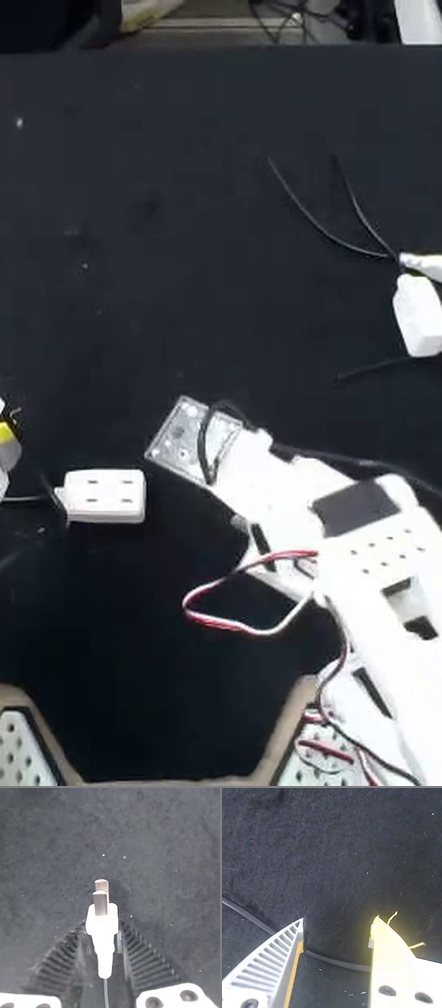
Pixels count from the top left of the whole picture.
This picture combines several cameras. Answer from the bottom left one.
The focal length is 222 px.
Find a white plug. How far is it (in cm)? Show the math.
Pixel: (103, 928)
Opposite edges: (85, 929), (117, 929)
Size in pixels = 117 − 85 = 32 px
Physical size ≈ 1.6 cm
Distance from the camera = focal length × physical size / size in pixels = 222 × 1.6 / 32 = 11.1 cm
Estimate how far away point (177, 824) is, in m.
0.12
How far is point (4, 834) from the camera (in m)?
0.11
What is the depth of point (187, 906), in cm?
13.1
